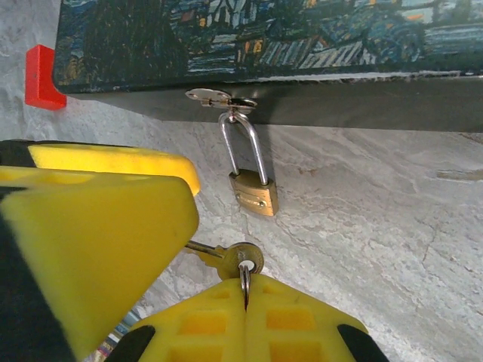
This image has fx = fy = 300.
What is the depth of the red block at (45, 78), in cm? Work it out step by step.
Physical span: about 6.5 cm
Edges: (45, 47), (45, 108)
Span in pixels = 108 - 47 = 61 px
Depth = focal length * physical span / span in pixels = 300 * 6.5 / 61 = 32.0 cm
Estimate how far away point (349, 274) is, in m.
0.17
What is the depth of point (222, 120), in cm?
15.4
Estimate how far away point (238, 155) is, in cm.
21.2
